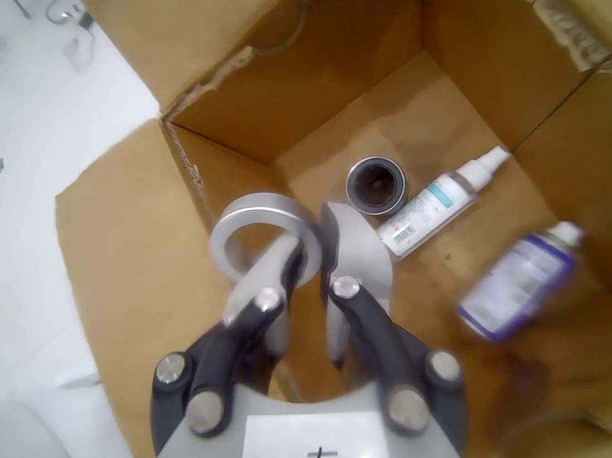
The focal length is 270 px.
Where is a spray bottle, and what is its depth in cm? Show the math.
Position in the image: (436, 204)
Endpoints: (433, 181), (459, 215)
Size in the image = sqrt((459 - 433)^2 + (215 - 181)^2) = 43 px
True size: about 3.9 cm
Depth = focal length * true size / size in the image = 270 * 3.9 / 43 = 24.5 cm
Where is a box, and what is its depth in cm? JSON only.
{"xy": [493, 57], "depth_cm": 18.2}
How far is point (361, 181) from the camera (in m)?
0.243
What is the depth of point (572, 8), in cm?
10.9
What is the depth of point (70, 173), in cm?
172.1
